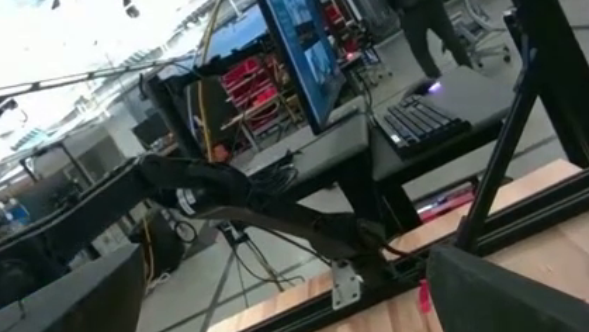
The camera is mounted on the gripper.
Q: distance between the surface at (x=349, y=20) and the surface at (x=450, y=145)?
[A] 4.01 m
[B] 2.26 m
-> [A]
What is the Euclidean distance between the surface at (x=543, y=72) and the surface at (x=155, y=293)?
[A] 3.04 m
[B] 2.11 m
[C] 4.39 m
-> [C]
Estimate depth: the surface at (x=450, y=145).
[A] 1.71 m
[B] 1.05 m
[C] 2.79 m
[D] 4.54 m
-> [B]
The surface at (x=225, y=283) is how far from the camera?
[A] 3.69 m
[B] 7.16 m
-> [A]
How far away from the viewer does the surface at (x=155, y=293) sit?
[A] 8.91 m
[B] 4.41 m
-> [B]
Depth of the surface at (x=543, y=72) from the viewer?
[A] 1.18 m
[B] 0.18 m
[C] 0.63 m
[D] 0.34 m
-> [C]
